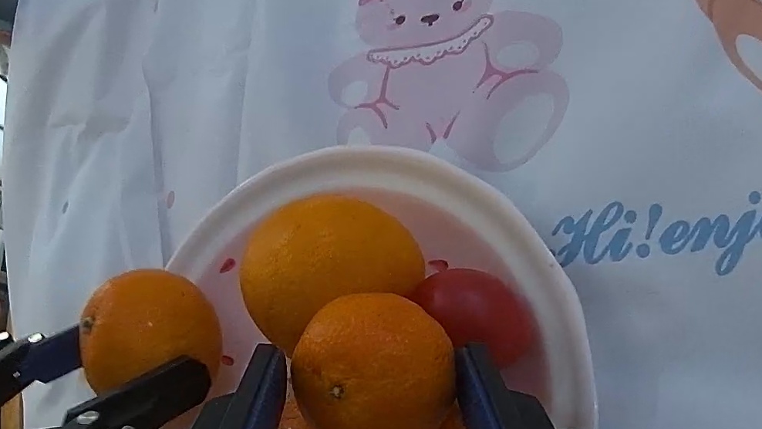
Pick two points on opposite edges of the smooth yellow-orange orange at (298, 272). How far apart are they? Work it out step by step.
Real span ≈ 5.7 cm
Opposite edges: (243, 300), (401, 223)
Span in pixels = sqrt((401 - 243)^2 + (300 - 223)^2) = 176 px
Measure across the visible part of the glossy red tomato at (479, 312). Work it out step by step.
Real span ≈ 3.9 cm
Opposite edges: (437, 270), (524, 357)
Span in pixels = sqrt((524 - 437)^2 + (357 - 270)^2) = 123 px
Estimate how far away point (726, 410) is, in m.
0.104
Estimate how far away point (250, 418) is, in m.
0.085
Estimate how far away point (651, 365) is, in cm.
12.3
